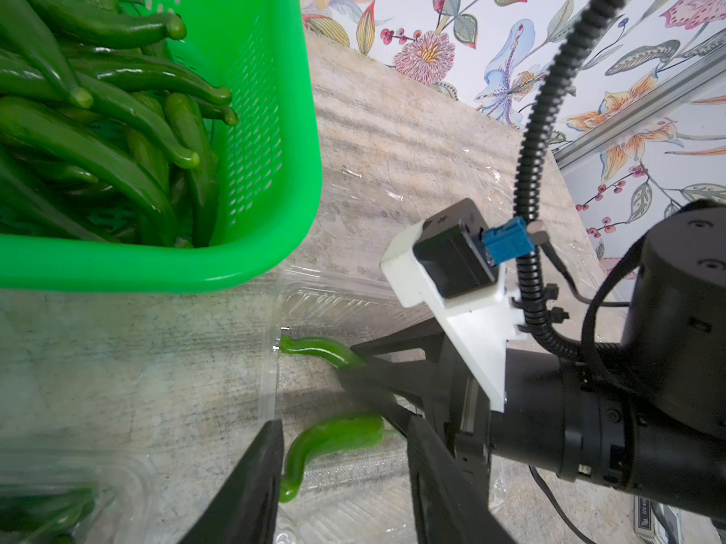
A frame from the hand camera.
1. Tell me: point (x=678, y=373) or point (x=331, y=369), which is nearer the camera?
point (x=678, y=373)
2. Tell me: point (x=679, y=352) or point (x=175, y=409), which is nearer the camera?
point (x=679, y=352)
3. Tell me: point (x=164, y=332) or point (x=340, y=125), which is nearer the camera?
point (x=164, y=332)
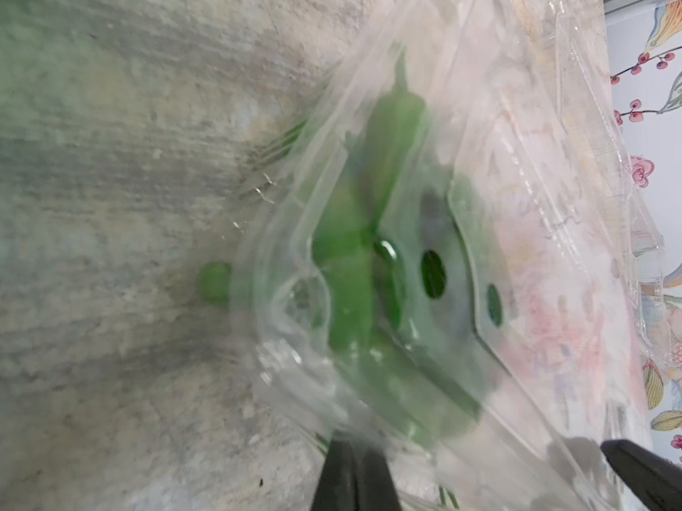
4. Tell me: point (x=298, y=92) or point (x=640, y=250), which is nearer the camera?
point (x=298, y=92)
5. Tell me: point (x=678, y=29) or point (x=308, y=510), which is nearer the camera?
point (x=308, y=510)
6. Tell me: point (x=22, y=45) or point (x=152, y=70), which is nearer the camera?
point (x=22, y=45)
